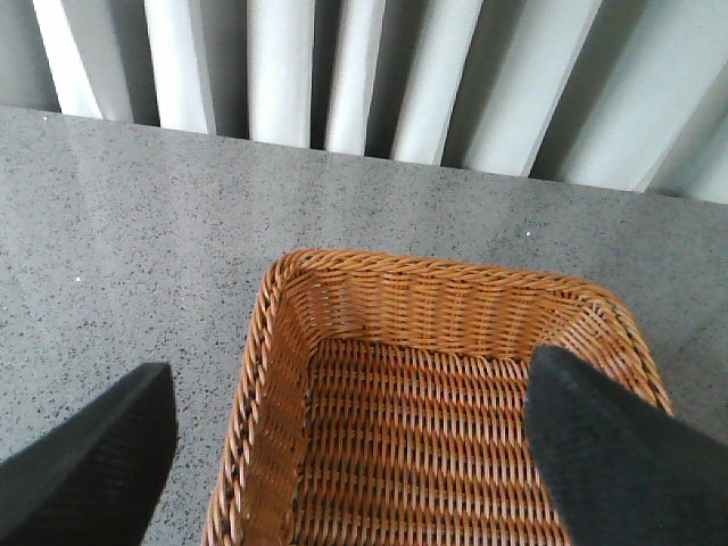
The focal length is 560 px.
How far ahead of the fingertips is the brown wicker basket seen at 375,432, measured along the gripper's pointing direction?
18.5cm ahead.

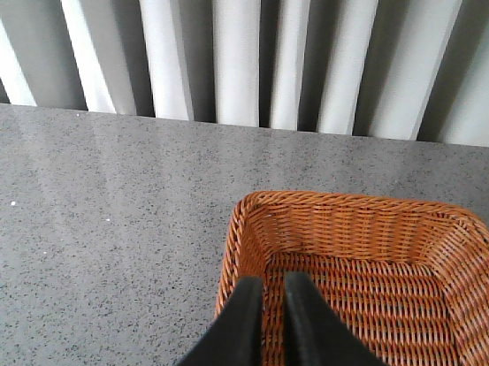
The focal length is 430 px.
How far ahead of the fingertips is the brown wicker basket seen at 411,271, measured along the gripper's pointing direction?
28.2cm ahead.

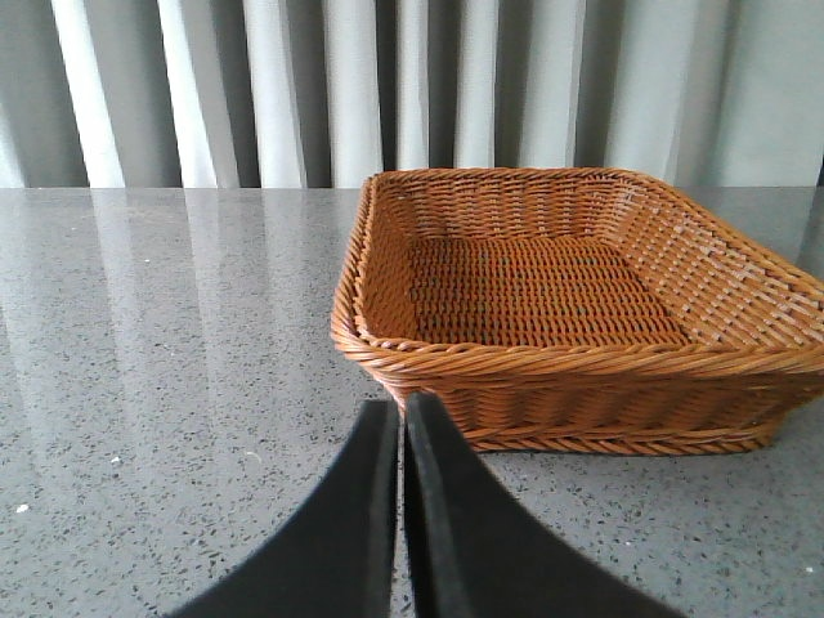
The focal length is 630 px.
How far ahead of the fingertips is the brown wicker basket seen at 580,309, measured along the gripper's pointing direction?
29.8cm ahead.

